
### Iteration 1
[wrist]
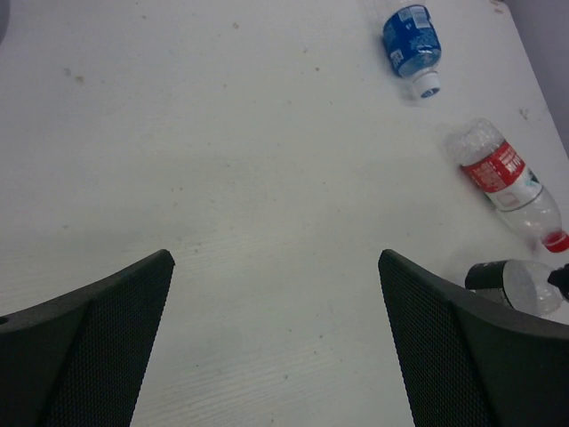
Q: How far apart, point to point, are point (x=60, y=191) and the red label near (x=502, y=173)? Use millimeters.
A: About 501 millimeters.

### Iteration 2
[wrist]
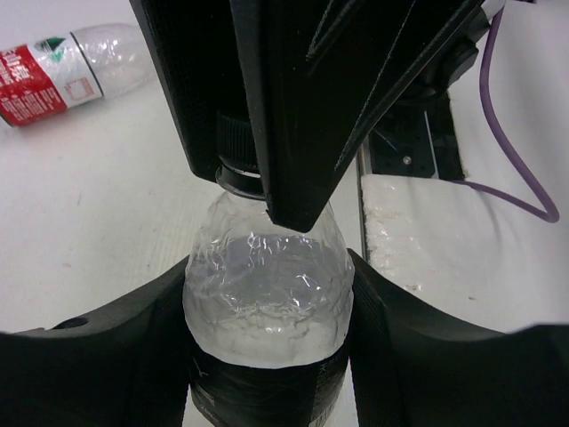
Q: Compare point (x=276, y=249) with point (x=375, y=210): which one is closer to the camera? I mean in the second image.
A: Point (x=276, y=249).
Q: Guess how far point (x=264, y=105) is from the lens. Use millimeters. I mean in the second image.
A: About 62 millimeters.
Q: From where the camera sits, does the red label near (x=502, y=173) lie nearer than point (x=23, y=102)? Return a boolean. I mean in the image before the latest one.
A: False
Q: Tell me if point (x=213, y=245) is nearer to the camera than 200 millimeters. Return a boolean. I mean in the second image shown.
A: True
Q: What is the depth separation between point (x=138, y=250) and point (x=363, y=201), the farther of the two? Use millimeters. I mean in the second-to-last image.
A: About 118 millimeters.
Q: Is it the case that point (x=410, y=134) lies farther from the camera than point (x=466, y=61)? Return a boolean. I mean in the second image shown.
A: True
